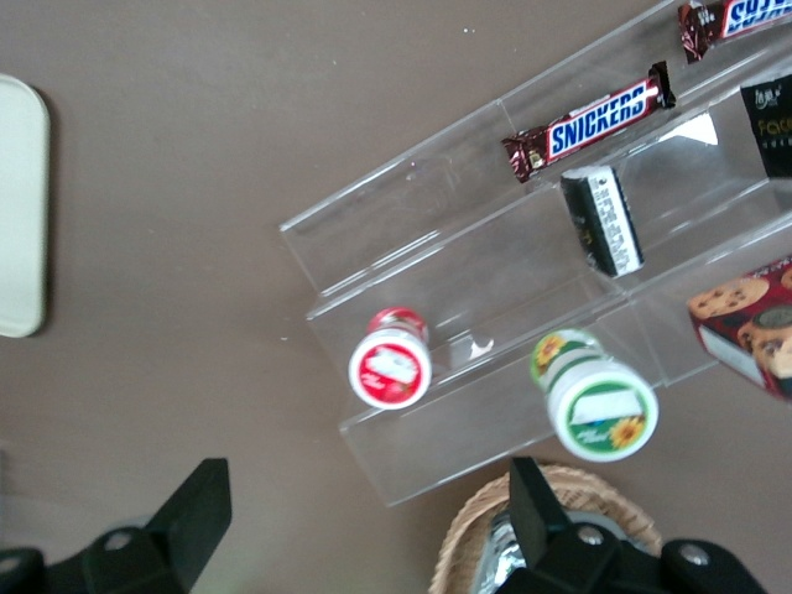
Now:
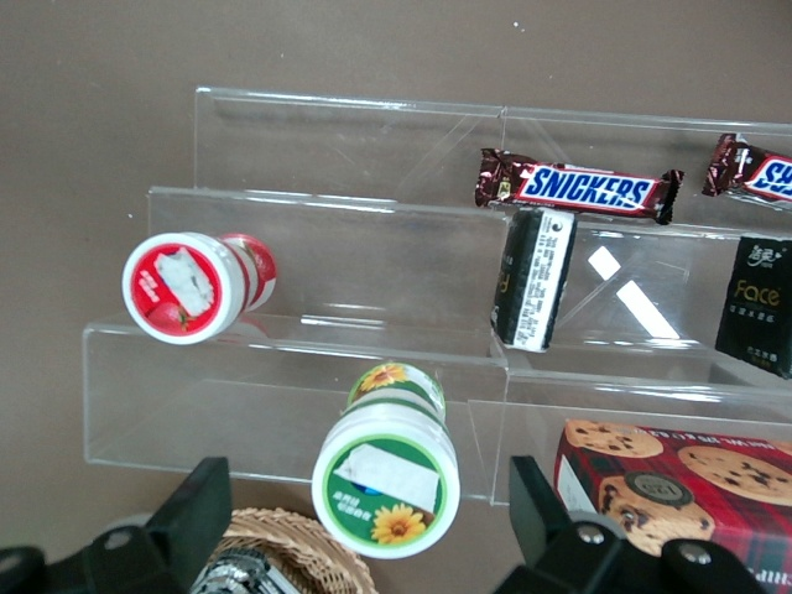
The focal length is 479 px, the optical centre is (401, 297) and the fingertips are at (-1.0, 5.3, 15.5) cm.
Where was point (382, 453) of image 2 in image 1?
[592, 397]
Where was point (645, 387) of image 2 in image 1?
[735, 245]
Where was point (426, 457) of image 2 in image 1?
[618, 385]
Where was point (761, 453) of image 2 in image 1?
out of view
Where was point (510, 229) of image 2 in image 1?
[565, 195]
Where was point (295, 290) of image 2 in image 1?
[437, 323]
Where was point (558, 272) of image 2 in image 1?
[621, 208]
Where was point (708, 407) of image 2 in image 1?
[788, 233]
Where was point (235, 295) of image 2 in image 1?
[426, 354]
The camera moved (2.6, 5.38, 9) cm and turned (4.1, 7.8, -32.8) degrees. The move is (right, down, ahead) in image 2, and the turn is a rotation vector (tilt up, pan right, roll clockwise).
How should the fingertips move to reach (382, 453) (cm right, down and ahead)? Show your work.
Match in image 1: (592, 397)
Lens distortion: small
Corrected for the turn = (592, 397) rotated by (-4.1, -7.8, 32.8) degrees = (435, 497)
Parallax in x = 435 - 382 = 53 px
Pixels from centre = 435 - 401 = 34 px
Depth = (focal length * move right - pixels from centre * move ahead) / parallax = (479 * 2.6 - 34 * 9) / 53 = (1245.4 - 306) / 53 = 939.4 / 53 = 17.7 cm
Right of the camera = (x - centre x) * depth / focal length = (382 - 401) * 17.7 / 479 = -0.7 cm
Down from the camera = (y - centre y) * depth / focal length = (453 - 297) * 17.7 / 479 = 5.8 cm
Offset = (right, down, depth) - fingertips = (-0.7, 5.8, 17.7) - (-1.0, 5.3, 15.5) = (0.3, 0.5, 2.2) cm
Would closing now pinch that exact spot? no
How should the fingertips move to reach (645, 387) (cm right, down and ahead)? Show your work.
Match in image 1: (735, 245)
Lens distortion: small
Corrected for the turn = (735, 245) rotated by (-4.1, -7.8, 32.8) degrees = (619, 439)
Parallax in y = 439 - 387 = 52 px
Pixels from centre = 439 - 297 = 142 px
Depth = (focal length * move down - pixels from centre * move ahead) / parallax = (479 * 5.38 - 142 * 9) / 52 = (2577.02 - 1278) / 52 = 1299.02 / 52 = 25.0 cm
Right of the camera = (x - centre x) * depth / focal length = (645 - 401) * 25.0 / 479 = 12.7 cm
Down from the camera = (y - centre y) * depth / focal length = (387 - 297) * 25.0 / 479 = 4.7 cm
Offset = (right, down, depth) - fingertips = (12.7, 4.7, 25.0) - (-1.0, 5.3, 15.5) = (13.7, -0.6, 9.5) cm
Would closing now pinch that exact spot? no
